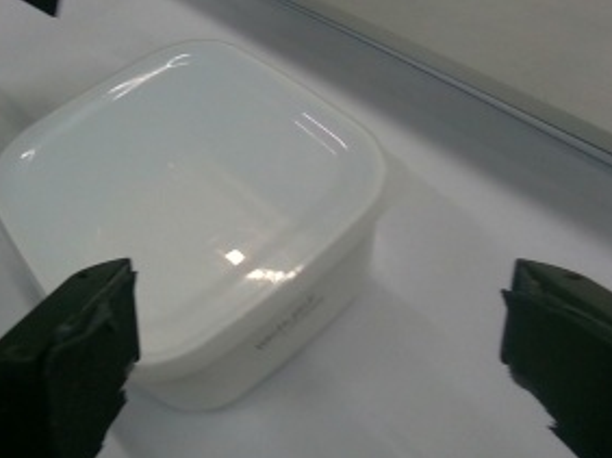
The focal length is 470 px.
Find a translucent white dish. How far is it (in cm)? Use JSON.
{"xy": [198, 172], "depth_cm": 15.5}
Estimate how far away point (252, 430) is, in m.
0.176
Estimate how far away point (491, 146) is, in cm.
23.0
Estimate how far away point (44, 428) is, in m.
0.063
